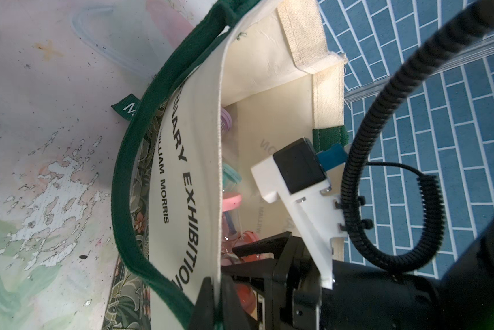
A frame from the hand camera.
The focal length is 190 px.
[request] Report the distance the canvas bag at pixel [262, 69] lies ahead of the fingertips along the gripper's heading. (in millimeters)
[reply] 163
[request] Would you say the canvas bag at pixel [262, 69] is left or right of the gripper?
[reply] right
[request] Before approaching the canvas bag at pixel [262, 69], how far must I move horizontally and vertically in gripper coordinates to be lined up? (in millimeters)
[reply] right: 45 and up: 77
